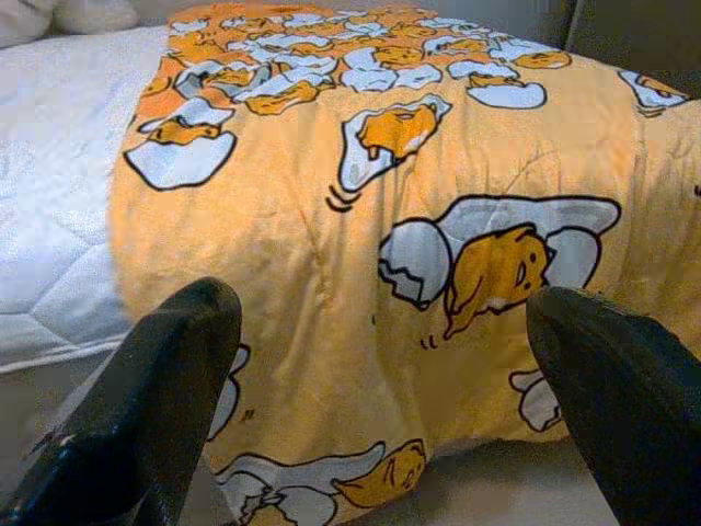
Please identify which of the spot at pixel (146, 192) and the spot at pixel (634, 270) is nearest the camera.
the spot at pixel (146, 192)
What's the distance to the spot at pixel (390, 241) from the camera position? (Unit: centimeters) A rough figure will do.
48 cm
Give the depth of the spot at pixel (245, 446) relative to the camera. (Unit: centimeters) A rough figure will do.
54 cm
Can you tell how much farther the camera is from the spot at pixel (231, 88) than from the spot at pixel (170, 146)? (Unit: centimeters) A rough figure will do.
18 cm
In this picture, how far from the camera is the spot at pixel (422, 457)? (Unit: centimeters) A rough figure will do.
62 cm
